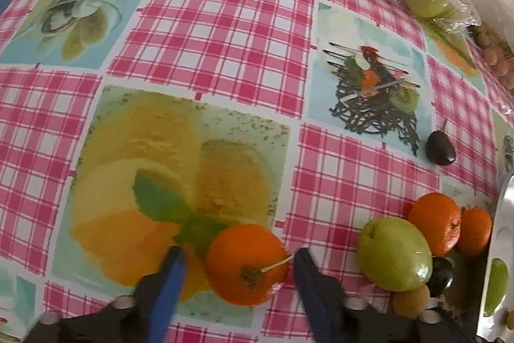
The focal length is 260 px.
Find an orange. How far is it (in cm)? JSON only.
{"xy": [243, 249], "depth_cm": 10.5}
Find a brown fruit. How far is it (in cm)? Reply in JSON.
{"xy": [408, 303], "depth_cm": 12.2}
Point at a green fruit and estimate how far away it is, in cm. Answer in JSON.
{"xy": [394, 255], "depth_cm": 11.1}
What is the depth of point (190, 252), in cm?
13.0
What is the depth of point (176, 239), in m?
0.130
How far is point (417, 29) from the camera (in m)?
0.194
